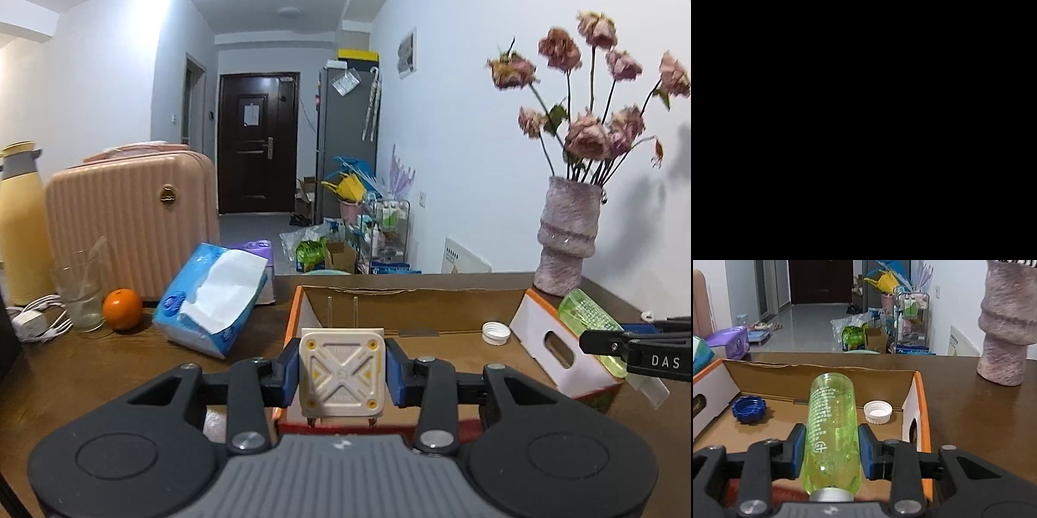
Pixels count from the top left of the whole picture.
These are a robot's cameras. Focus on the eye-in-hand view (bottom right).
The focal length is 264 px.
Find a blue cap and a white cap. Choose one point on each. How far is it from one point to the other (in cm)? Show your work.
Blue cap: at (746, 409), depth ≈ 38.9 cm
White cap: at (877, 411), depth ≈ 37.6 cm
Offset in the image plane ≈ 19.8 cm
Depth offset = 38.9 − 37.6 = 1.3 cm
Straight-line distance = √(offset in the image plane² + depth offset²) = √(19.8² + 1.3²) = 19.8 cm
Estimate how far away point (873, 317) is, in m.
2.74
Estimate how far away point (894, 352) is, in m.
2.02
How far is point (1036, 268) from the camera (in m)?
0.33
